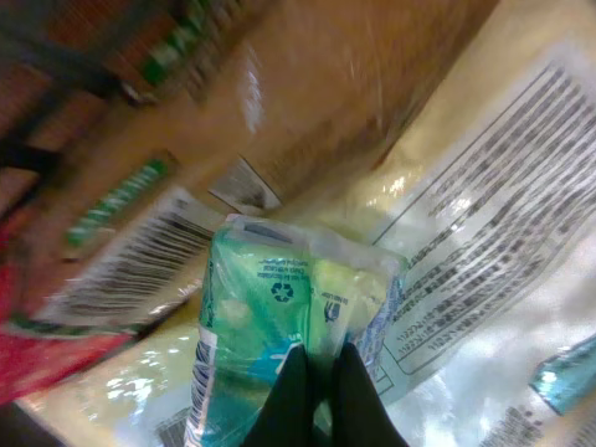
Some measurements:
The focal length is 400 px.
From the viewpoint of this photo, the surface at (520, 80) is 9.3 cm away.
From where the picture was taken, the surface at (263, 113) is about 9.8 cm away.
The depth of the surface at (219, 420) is 10.0 cm.
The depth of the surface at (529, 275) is 9.9 cm.
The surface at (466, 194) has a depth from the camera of 9.8 cm.
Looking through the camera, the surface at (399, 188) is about 10.3 cm away.
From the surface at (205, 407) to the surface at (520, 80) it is 11.1 cm.
